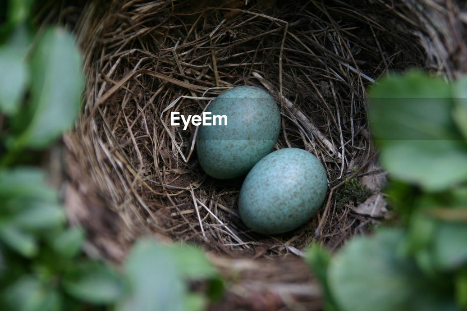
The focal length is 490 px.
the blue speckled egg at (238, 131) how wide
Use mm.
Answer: 21 mm
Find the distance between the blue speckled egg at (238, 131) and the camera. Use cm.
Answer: 13.4 cm
